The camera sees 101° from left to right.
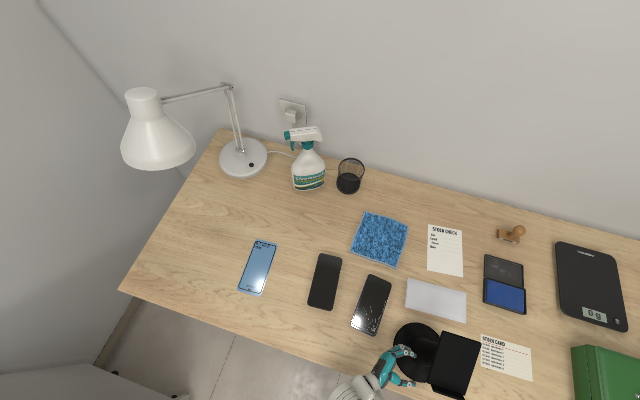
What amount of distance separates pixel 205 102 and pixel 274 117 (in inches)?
10.17

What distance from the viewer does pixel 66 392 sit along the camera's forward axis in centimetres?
96.3

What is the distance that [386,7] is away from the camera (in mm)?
502

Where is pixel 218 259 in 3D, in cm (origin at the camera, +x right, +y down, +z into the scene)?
(-30.0, 17.6, 78.5)

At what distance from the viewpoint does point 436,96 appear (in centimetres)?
63.0

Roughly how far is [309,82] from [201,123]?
0.55 m

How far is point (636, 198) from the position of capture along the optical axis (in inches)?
27.95

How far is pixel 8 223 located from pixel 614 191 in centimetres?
177.4

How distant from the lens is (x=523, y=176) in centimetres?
76.6

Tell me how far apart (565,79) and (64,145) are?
1427mm

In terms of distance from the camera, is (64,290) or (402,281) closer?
(402,281)

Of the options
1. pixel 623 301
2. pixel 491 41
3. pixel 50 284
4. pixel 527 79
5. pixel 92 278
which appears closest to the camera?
pixel 491 41

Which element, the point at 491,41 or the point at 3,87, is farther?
the point at 3,87

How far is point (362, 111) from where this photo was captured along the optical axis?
74.0cm

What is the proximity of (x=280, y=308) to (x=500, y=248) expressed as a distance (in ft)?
2.25

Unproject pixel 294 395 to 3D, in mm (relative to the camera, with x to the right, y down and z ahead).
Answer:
(-131, 1001, 1361)

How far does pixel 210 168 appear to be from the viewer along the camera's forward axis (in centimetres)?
92.5

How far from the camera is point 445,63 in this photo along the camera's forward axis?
0.56 meters

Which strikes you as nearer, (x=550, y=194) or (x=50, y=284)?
(x=550, y=194)

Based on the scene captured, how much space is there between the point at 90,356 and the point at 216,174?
1210 millimetres

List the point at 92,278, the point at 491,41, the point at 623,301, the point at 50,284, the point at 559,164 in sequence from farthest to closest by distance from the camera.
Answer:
the point at 92,278
the point at 50,284
the point at 623,301
the point at 559,164
the point at 491,41

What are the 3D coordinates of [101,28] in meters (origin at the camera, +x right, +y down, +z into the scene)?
(-0.633, -0.497, 0.770)

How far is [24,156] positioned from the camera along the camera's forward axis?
826 millimetres
